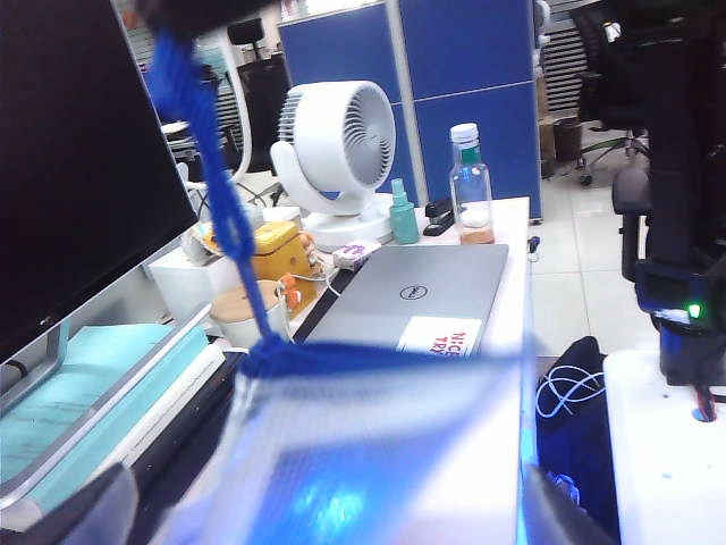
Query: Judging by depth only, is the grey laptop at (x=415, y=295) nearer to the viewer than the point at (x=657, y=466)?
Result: no
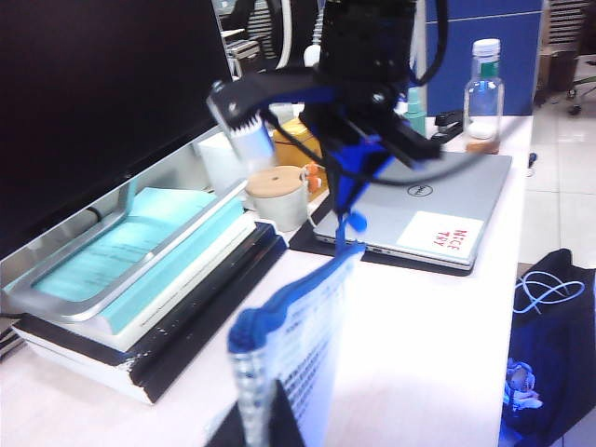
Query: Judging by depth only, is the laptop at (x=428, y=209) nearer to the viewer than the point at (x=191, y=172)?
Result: yes
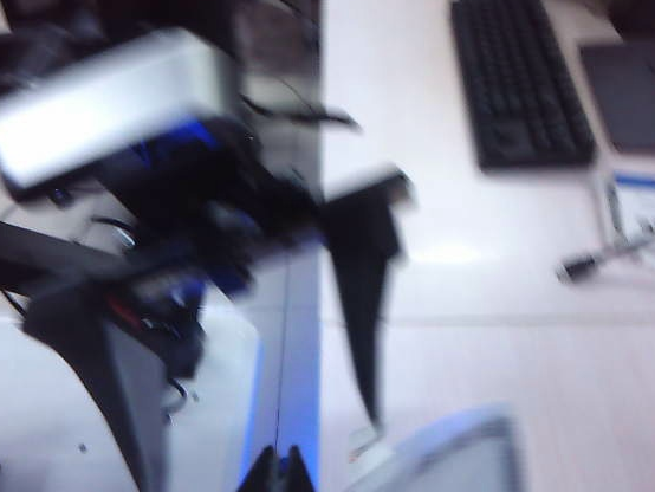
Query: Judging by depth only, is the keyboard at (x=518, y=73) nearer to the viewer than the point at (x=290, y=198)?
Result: no
